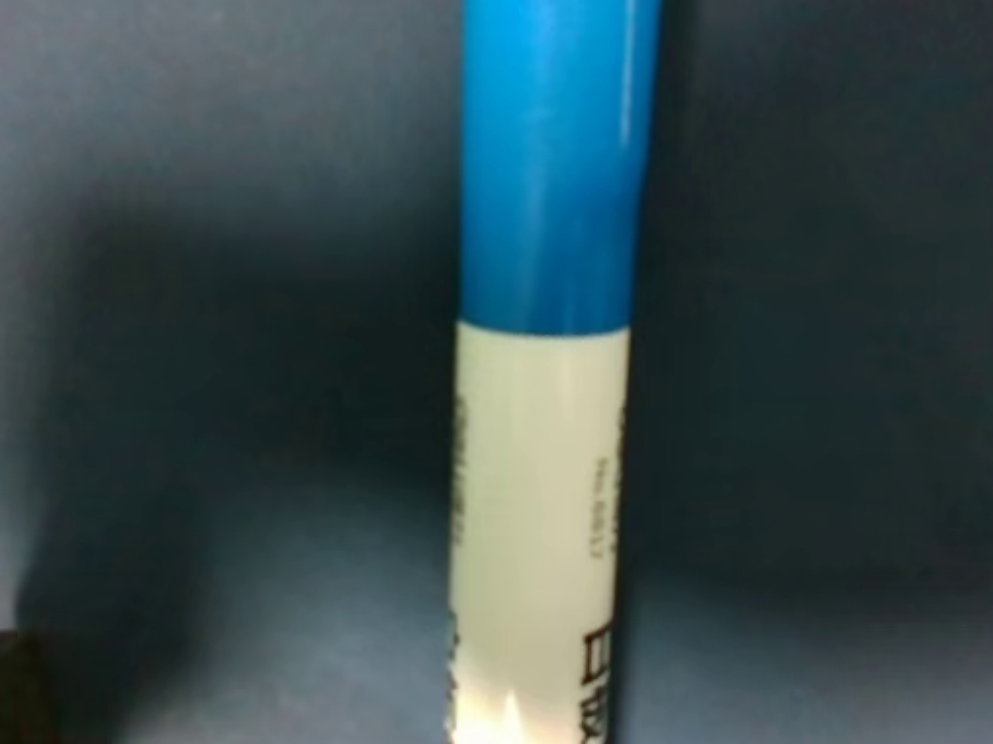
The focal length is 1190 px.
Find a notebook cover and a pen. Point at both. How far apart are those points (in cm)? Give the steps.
Notebook cover: pixel (155, 173), depth ≈ 11.6 cm
Pen: pixel (539, 429), depth ≈ 10.4 cm
Difference in the image plane ≈ 4.4 cm
Depth difference = 11.6 - 10.4 = 1.2 cm
Distance = √(difference in the image plane² + depth difference²) = √(4.4² + 1.2²) = 4.6 cm
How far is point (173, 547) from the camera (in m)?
0.125
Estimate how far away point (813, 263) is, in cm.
11.6
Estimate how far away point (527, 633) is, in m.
0.110
